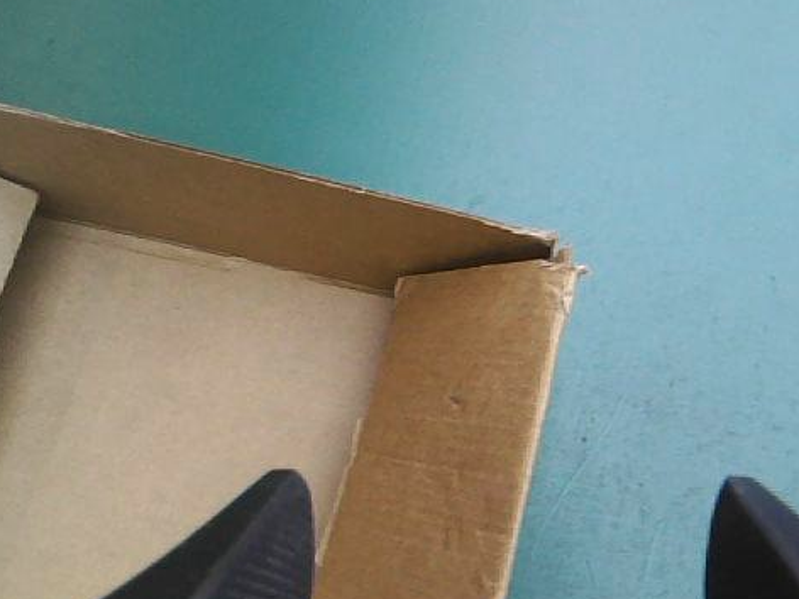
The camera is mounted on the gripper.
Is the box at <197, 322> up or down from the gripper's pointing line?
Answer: It's down.
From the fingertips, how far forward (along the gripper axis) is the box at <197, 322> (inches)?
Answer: I'd say 9.2 in.
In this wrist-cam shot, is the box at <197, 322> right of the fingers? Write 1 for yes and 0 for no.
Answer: 0
